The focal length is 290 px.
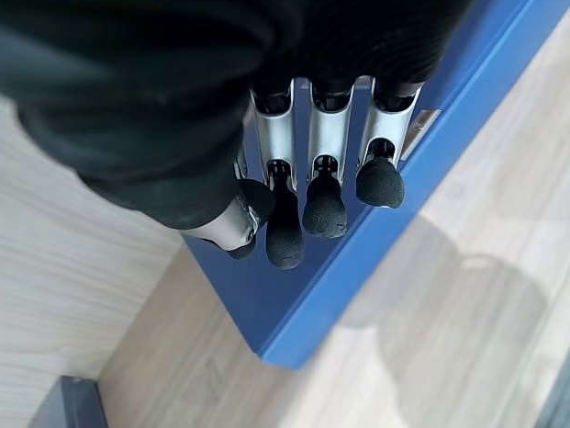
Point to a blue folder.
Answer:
(414, 185)

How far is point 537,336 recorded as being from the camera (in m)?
0.163

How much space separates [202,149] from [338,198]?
7.5 cm

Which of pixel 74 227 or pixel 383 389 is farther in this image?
pixel 74 227

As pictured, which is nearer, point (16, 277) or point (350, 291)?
point (350, 291)

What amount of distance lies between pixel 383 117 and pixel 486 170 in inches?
6.20

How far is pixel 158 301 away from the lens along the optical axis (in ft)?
1.228

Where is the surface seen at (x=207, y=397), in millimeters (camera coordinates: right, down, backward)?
(-72, 172, -263)

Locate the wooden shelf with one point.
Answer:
(467,298)

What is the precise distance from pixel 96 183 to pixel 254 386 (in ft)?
0.790

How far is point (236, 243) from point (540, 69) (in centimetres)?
28.9

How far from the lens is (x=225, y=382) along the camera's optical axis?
0.260 meters

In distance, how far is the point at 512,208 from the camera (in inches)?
8.04

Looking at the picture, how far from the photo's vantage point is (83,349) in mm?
332

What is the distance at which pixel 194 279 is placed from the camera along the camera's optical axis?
35.6cm

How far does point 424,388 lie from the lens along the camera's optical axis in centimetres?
17.7

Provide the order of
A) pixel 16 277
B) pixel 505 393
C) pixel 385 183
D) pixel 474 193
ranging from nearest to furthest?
pixel 385 183 < pixel 505 393 < pixel 474 193 < pixel 16 277

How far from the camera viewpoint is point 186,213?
0.235 feet

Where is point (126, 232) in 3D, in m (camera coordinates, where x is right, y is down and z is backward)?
(-0.185, 0.022, -0.330)
